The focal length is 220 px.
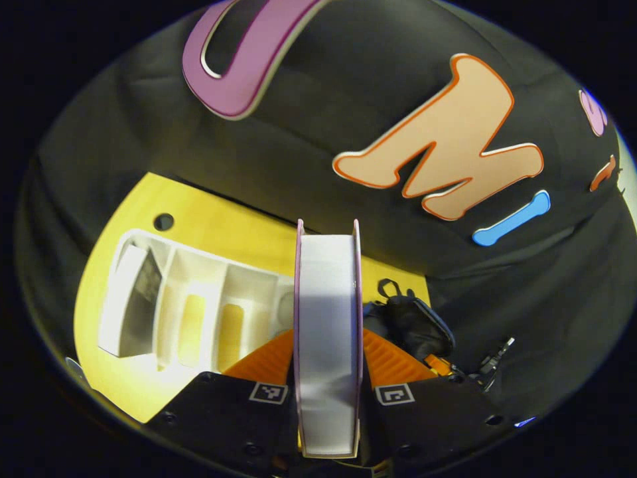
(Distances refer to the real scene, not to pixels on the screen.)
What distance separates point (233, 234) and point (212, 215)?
0.282 ft

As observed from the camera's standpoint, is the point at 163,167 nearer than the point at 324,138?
No

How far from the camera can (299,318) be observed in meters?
0.098

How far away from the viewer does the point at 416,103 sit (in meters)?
0.182

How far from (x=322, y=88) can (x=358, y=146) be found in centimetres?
11.0

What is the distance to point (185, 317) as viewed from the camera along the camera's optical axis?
13.88 inches

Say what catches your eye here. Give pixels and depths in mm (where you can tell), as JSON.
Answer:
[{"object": "white bookshelf", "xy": [172, 298], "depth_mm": 355}, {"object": "thick pink-covered book", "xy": [329, 311], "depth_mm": 98}, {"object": "dark book", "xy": [141, 300]}, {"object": "schoolbag", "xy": [415, 324], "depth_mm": 395}]

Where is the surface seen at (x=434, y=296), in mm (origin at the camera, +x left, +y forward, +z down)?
(-482, 760, 272)

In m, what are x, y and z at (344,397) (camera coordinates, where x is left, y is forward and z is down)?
(-0.011, 0.075, 0.087)

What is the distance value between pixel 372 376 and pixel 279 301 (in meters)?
0.267

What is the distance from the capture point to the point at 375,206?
15.96 inches

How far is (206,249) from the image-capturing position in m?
0.467

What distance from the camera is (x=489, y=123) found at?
0.167m

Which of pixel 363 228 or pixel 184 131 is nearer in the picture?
pixel 184 131

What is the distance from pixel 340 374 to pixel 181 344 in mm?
416

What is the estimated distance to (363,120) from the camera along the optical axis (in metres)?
0.232

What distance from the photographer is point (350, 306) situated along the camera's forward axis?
0.327ft

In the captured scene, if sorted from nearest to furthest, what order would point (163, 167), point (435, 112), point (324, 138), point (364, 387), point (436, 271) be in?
1. point (364, 387)
2. point (435, 112)
3. point (324, 138)
4. point (163, 167)
5. point (436, 271)
